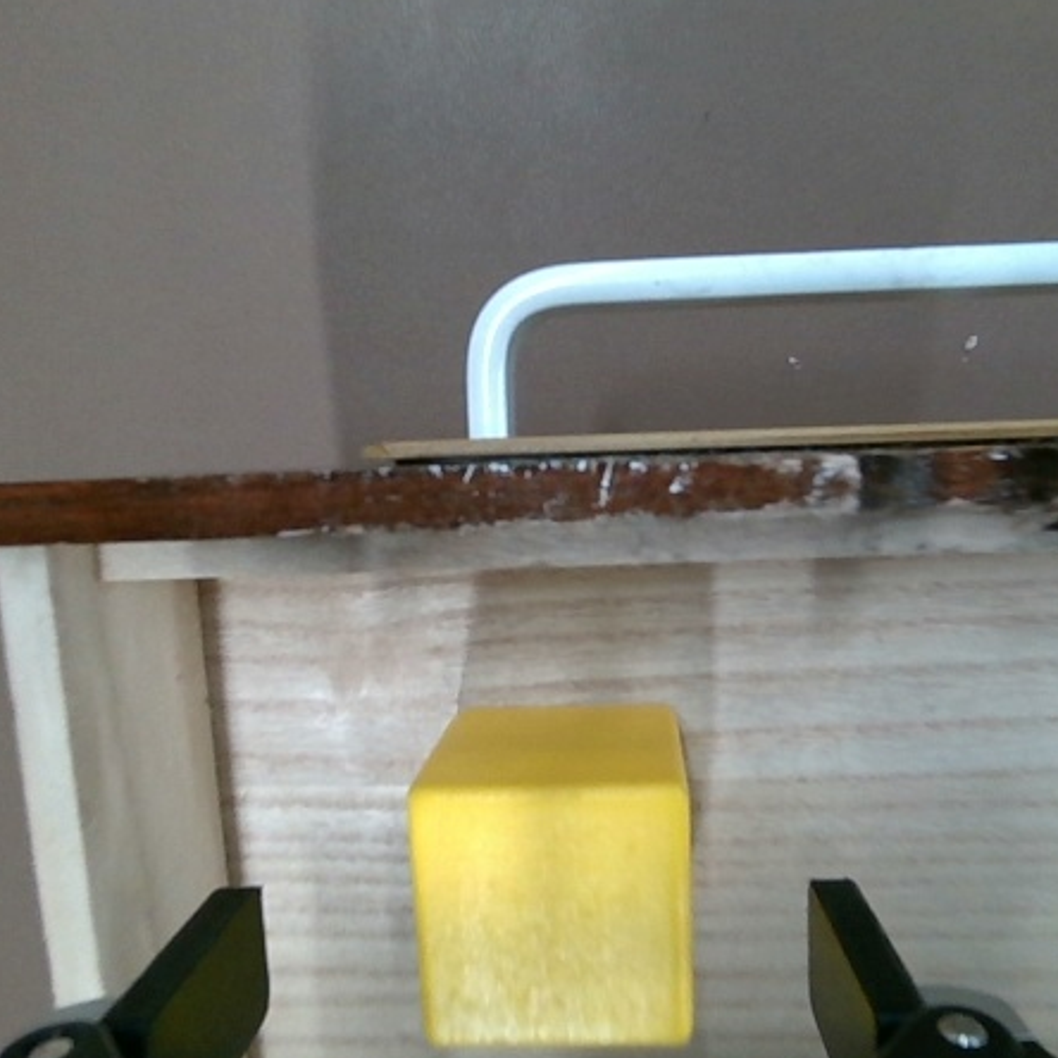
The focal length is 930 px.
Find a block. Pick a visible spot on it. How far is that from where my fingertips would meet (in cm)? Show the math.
Where the fingertips would meet: at (538, 899), depth ≈ 16.4 cm
Block: at (554, 875), depth ≈ 15.7 cm
Forward = object depth - fingertip depth = 15.7 - 16.4 = -0.7 cm
Right of the fingertips ≈ 0.3 cm
Down from the fingertips ≈ -0.7 cm
Distance = sqrt(forward^2 + right^2 + down^2) = sqrt((-0.7)^2 + 0.3^2 + (-0.7)^2) = 1.0 cm
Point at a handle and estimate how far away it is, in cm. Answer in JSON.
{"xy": [904, 270], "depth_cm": 15.7}
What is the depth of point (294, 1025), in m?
0.222
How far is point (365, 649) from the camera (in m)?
0.202
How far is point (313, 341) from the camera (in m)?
0.288
